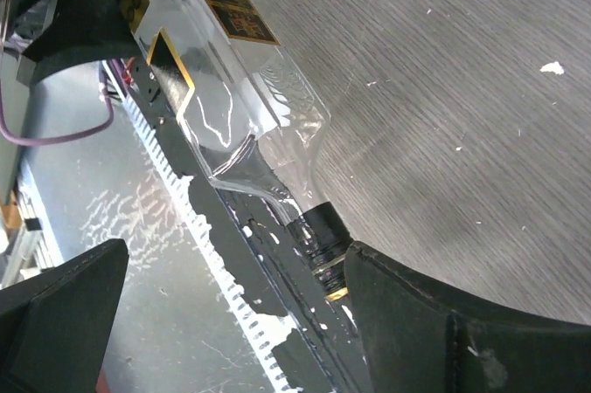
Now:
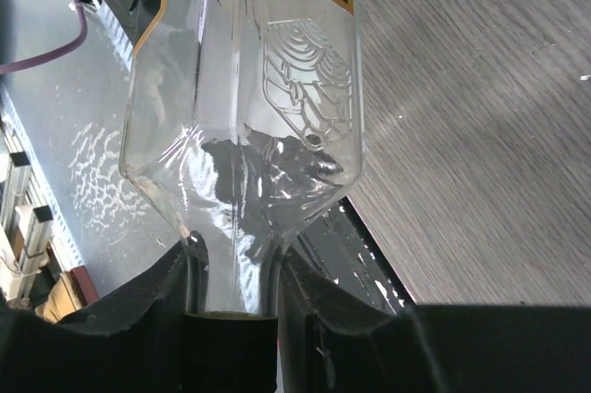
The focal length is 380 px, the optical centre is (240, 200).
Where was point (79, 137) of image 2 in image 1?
[94, 203]
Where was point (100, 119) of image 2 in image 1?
[116, 186]
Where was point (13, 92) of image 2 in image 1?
[35, 165]
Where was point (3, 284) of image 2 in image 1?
out of view
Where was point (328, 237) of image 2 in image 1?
[305, 272]
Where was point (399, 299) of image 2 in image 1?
hidden
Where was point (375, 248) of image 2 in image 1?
hidden
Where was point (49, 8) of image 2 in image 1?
[80, 99]
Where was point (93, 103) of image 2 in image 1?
[110, 173]
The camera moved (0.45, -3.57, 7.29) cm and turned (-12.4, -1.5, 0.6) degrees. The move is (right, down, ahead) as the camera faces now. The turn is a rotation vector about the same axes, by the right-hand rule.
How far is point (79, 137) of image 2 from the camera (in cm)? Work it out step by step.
Match in image 1: (94, 203)
Lens distortion: small
With the camera's turn undone = (94, 203) rotated by (12.4, 1.5, -0.6) degrees = (102, 121)
Disparity in x = 102 − 79 = 23 px
Pixels from centre = 102 − 240 = -138 px
Depth = (focal length × move right − pixels from centre × move ahead) ÷ disparity = (380 × 0.45 − (-138) × 7.29) ÷ 23 = (171 − (-1006.02)) ÷ 23 = 1177.02 ÷ 23 = 51.2 cm
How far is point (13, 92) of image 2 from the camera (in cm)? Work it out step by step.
Match in image 1: (35, 165)
Lens distortion: small
With the camera's turn undone = (35, 165) rotated by (12.4, 1.5, -0.6) degrees = (38, 82)
Disparity in x = 38 − 13 = 25 px
Pixels from centre = 38 − 240 = -202 px
Depth = (focal length × move right − pixels from centre × move ahead) ÷ disparity = (380 × 0.45 − (-202) × 7.29) ÷ 25 = (171 − (-1472.58)) ÷ 25 = 1643.58 ÷ 25 = 65.7 cm
